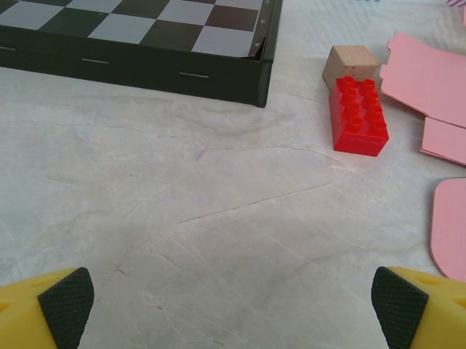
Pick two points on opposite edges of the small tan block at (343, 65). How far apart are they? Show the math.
Physical size ~ 4.3 cm
Endpoints: (324, 69), (377, 60)
Apparent size = sqrt((377 - 324)**2 + (69 - 60)**2) = 54 px
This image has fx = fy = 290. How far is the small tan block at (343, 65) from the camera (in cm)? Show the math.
Distance from the camera = focal length * physical size / apparent size = 290 * 4.3 / 54 = 23.1 cm
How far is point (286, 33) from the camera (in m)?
0.309
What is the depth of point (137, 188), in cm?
17.8
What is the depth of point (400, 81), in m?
0.245
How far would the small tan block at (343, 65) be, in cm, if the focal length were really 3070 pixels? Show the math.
Distance from the camera = focal length * physical size / apparent size = 3070 * 4.3 / 54 = 244.5 cm
